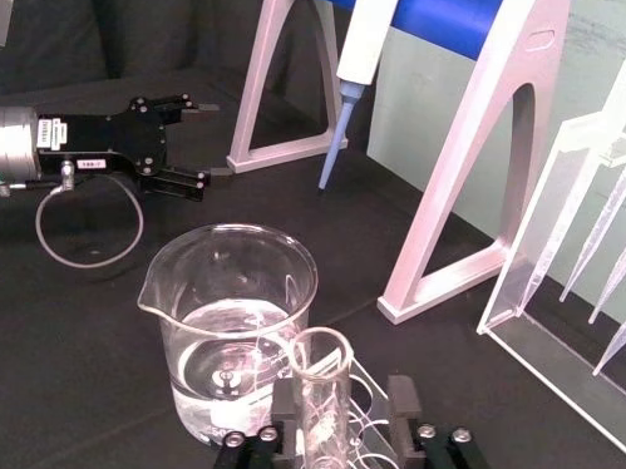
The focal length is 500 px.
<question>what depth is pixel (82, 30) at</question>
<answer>28.9 inches</answer>
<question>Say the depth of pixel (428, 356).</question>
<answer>15.7 inches</answer>
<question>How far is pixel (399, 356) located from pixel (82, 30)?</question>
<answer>26.4 inches</answer>
